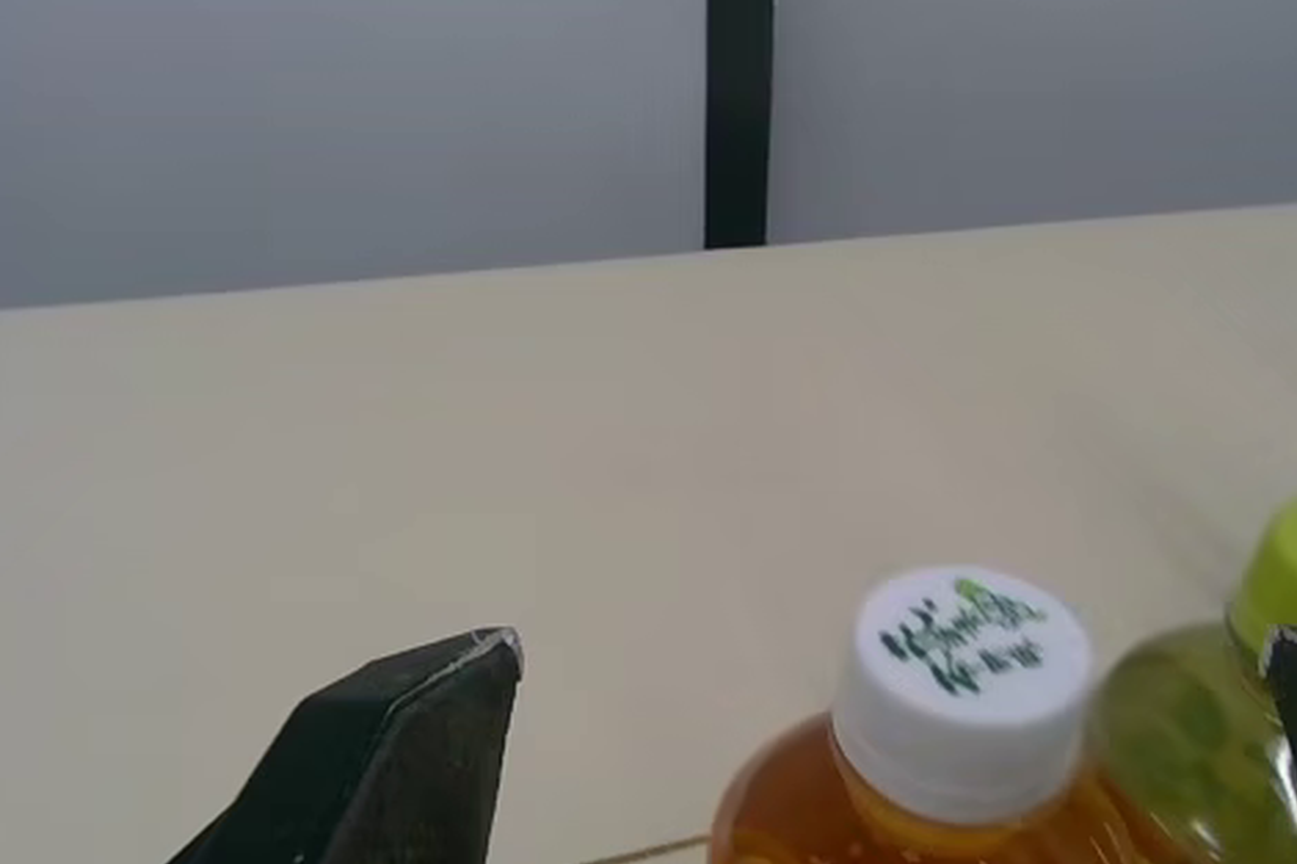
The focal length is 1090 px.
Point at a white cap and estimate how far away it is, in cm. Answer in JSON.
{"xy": [961, 696], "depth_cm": 12.0}
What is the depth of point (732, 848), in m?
0.15
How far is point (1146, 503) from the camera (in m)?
0.42
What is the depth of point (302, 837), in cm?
6.3
